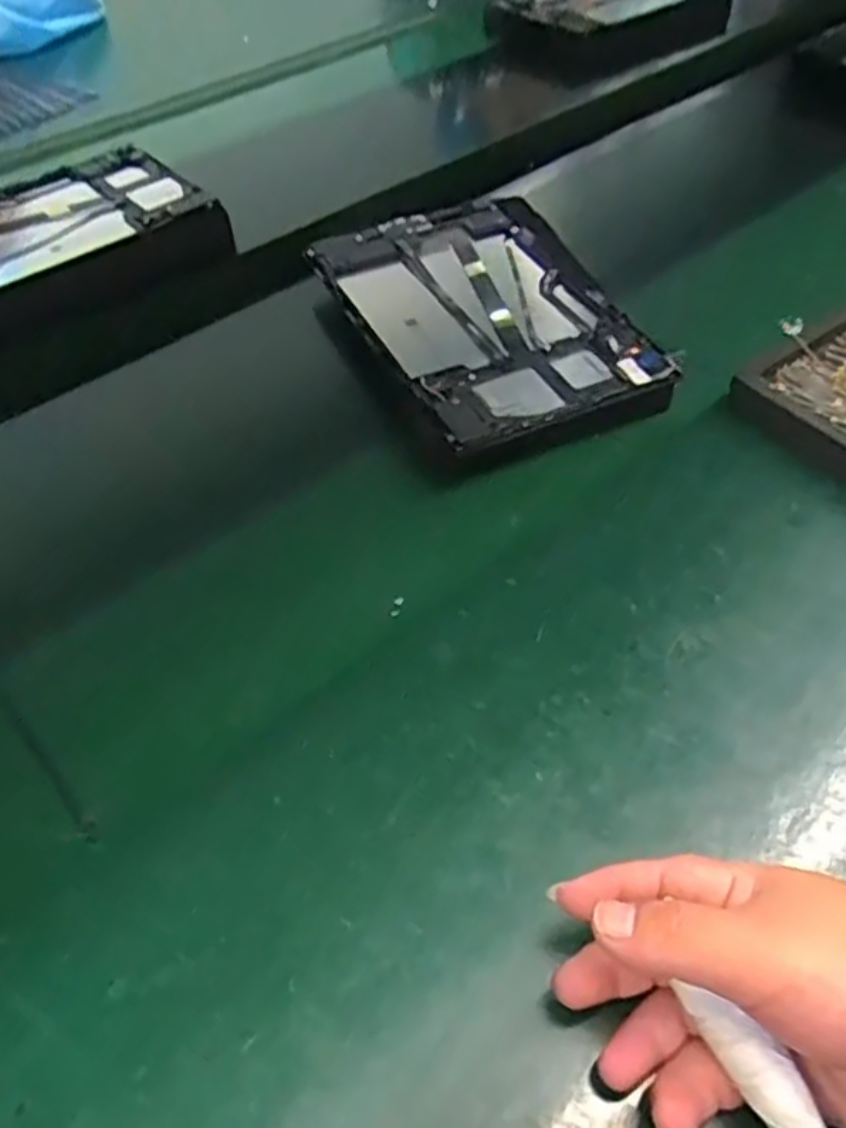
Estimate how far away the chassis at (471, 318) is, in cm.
57.2
